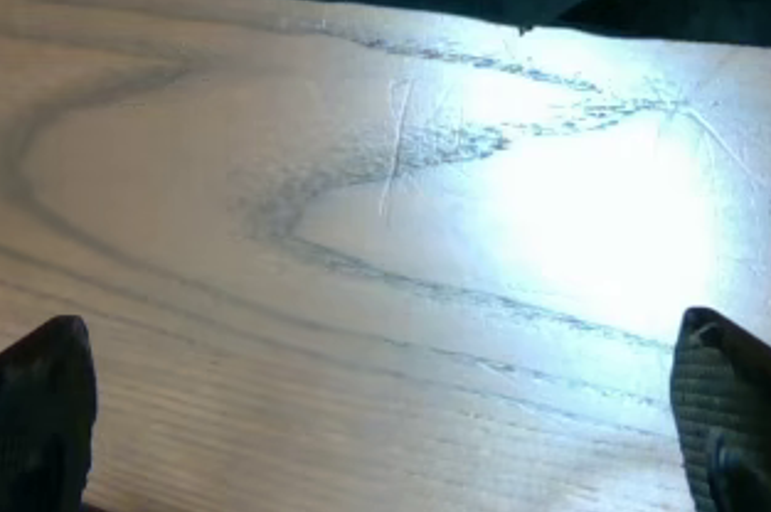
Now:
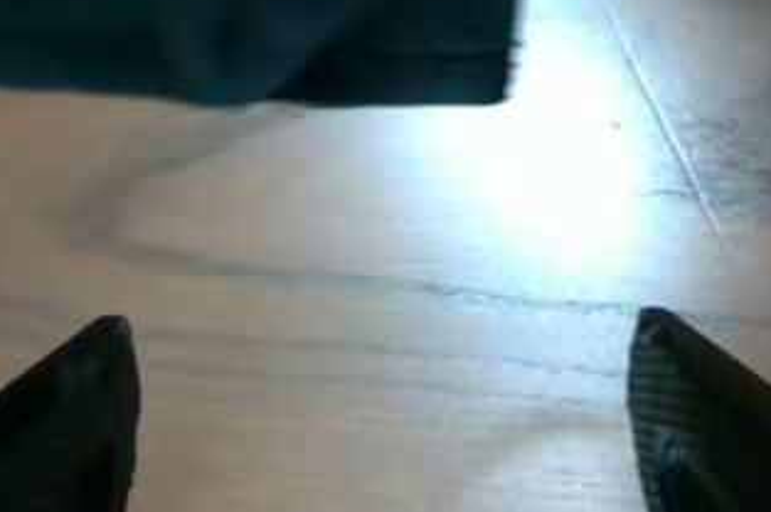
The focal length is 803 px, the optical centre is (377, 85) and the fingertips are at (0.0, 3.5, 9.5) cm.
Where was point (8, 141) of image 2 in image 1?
[217, 139]
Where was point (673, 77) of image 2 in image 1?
out of view
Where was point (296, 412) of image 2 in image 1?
[421, 413]
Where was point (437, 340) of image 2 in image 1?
[566, 367]
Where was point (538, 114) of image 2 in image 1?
[702, 186]
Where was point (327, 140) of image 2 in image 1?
[507, 179]
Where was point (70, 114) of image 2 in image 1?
[281, 126]
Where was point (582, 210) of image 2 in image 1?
[726, 272]
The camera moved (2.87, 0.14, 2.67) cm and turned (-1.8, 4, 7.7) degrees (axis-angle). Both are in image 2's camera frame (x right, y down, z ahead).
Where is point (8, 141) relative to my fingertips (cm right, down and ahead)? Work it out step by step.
Match in image 1: (217, 139)
Lens distortion: small
Without the rotation = (217, 139) rotated by (1.8, -4, -7.7) degrees = (166, 139)
Disparity in x = 166 - 8 = 158 px
Pixels from centre = 166 - 377 = -211 px
Depth = (focal length · move right - pixels from centre · move ahead) / disparity = (803 · 2.87 - (-211) · 2.67) / 158 = (2304.61 - (-563.37)) / 158 = 2867.98 / 158 = 18.2 cm
Right of the camera = (x - centre x) · depth / focal length = (8 - 377) · 18.2 / 803 = -8.4 cm
Down from the camera = (y - centre y) · depth / focal length = (141 - 85) · 18.2 / 803 = 1.3 cm
From the fingertips = (right, down, depth) - fingertips = (-8.4, 1.3, 18.2) - (0.0, 3.5, 9.5) = (-8.4, -2.2, 8.7) cm
Between the fingers? no
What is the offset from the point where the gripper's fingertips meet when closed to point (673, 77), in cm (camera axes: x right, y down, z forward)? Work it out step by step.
Match in image 1: out of view, so can't triangulate
Depth ≈ 13.2 cm
Right of the camera = (x - centre x) · depth / focal length = (673 - 377) · 13.2 / 803 = 4.9 cm
Down from the camera = (y - centre y) · depth / focal length = (77 - 85) · 13.2 / 803 = -0.1 cm
From the fingertips = (right, down, depth) - fingertips = (4.9, -0.1, 13.2) - (0.0, 3.5, 9.5) = (4.9, -3.6, 3.7) cm
Between the fingers? no
